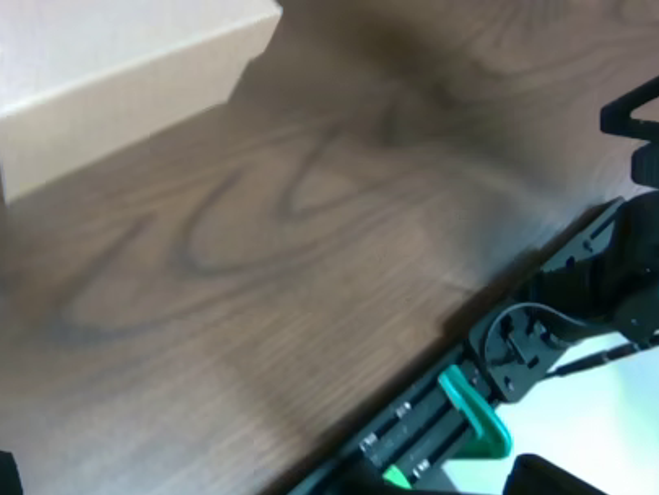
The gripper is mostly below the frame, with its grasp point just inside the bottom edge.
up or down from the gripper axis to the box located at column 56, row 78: up
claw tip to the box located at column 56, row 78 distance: 0.24 metres
